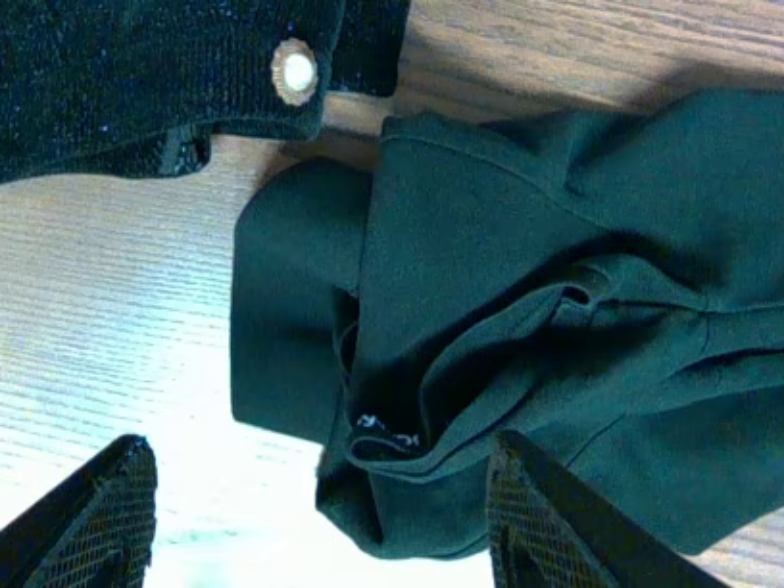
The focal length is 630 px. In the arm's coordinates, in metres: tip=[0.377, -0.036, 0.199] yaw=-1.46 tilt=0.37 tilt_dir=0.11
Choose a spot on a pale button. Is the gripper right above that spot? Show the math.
Pale button: at (296, 72)
Spot straight below the gripper: (303, 284)
Gap right in the picture ≈ -0.004 m
Gap up in the picture ≈ 0.083 m
Picture right, in the arm's axes = (cos(yaw), sin(yaw)) = (cos(-1.46), sin(-1.46)) = (0.111, -0.994)
Picture up, in the arm's axes = (-sin(yaw), cos(yaw)) = (0.994, 0.111)
Move = gap right * picture right + gap up * picture up = -0.004 * (0.111, -0.994) + 0.083 * (0.994, 0.111) = (0.082, 0.013) m
Target = tip + move = (0.377, -0.036) + (0.082, 0.013) = (0.459, -0.023) m
Length of the move = sqrt(0.082^2 + 0.013^2) = 0.083 m
Lined up (within 0.02 m)? 0.083 >= 0.02, so no
